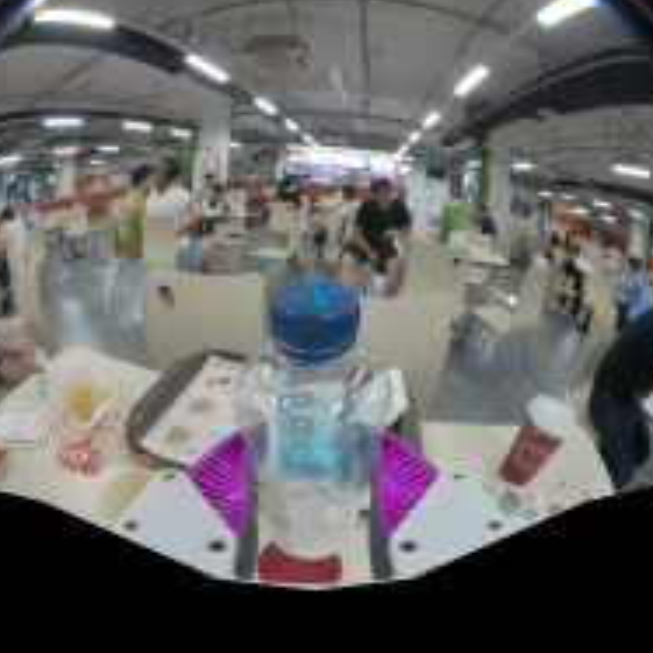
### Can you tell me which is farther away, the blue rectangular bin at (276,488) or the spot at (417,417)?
I can't see the blue rectangular bin here.

### How far does the camera sit from the spot at (459,186)?
The spot at (459,186) sits about 6.71 metres away.

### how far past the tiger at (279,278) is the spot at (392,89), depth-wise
No tiger in view, so I can't say.

### How far back from the lens is the red paper cup?
It's about 0.31 metres away.

### What distance separates the spot at (137,106) from the spot at (508,354)?
My estimate is 8.08 metres.

### Where in the image can you see any table?
(134,483)

